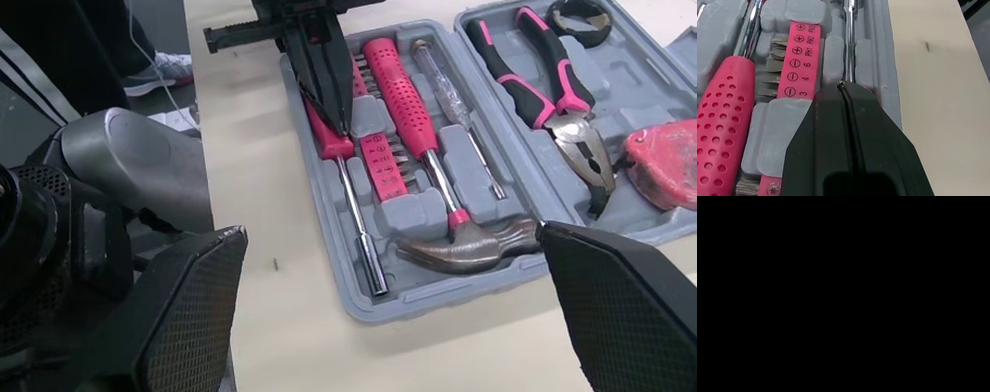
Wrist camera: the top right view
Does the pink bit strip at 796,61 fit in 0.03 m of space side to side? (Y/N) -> Y
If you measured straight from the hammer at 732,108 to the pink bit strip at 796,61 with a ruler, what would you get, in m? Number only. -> 0.033
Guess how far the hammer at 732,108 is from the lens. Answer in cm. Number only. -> 10.1
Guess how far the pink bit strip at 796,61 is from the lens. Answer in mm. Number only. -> 115
